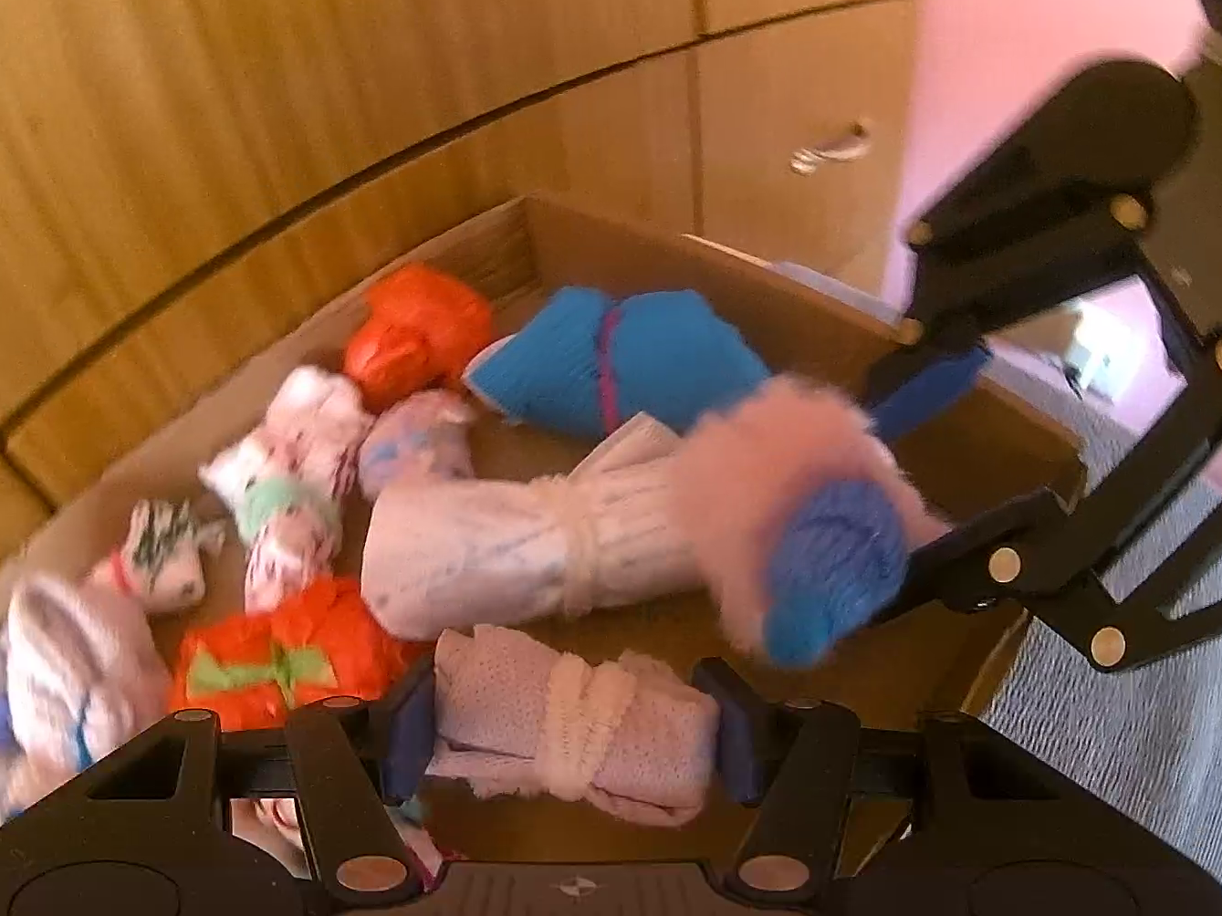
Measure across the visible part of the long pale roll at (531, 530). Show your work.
Physical size ~ 7.1 cm
Edge pixels: (361, 564), (668, 504)
Size in the image = sqrt((668 - 361)**2 + (564 - 504)**2) = 313 px
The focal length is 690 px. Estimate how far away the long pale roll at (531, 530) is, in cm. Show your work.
Distance = focal length * physical size / size in the image = 690 * 7.1 / 313 = 15.7 cm
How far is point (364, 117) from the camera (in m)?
0.190
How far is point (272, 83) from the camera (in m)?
0.161
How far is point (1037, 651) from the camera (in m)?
0.161
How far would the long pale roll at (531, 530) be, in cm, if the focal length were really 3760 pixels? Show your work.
Distance = focal length * physical size / size in the image = 3760 * 7.1 / 313 = 85.3 cm
